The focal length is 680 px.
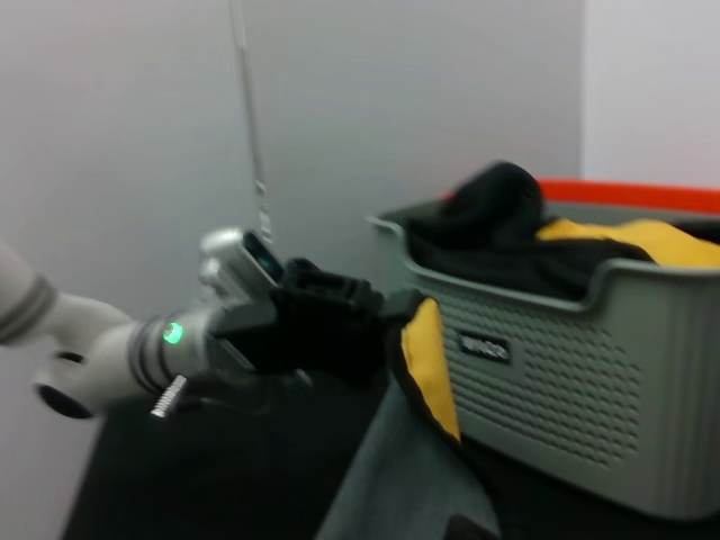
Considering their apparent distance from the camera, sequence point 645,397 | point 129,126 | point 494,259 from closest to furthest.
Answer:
point 645,397 → point 494,259 → point 129,126

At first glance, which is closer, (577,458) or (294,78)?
(577,458)

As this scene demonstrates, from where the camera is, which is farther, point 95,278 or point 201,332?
point 95,278

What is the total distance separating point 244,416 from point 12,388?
10.24 inches

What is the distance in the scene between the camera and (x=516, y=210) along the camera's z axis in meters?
0.566

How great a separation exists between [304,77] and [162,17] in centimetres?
14.6

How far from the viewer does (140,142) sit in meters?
0.684

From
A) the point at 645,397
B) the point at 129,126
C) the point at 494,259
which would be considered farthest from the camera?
the point at 129,126

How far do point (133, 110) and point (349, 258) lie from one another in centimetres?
27.4

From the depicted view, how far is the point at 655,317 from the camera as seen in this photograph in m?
0.426

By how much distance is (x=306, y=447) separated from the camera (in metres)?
0.597

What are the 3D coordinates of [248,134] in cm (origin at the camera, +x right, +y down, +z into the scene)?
(-12.4, -14.4, 71.0)

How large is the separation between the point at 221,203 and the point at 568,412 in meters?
0.416

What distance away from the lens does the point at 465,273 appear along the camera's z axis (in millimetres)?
537

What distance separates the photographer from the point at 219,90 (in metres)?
0.690

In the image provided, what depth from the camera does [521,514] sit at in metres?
0.488

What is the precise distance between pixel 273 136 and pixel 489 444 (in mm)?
380

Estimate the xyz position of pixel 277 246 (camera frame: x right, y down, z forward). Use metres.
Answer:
(-0.100, -0.028, 0.754)

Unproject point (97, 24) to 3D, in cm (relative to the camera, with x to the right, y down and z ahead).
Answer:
(-25.3, -23.3, 64.5)

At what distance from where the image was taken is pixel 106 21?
64.7cm

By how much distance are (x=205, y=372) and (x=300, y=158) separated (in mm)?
329

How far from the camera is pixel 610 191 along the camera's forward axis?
2.272 feet

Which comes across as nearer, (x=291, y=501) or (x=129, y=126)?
(x=291, y=501)
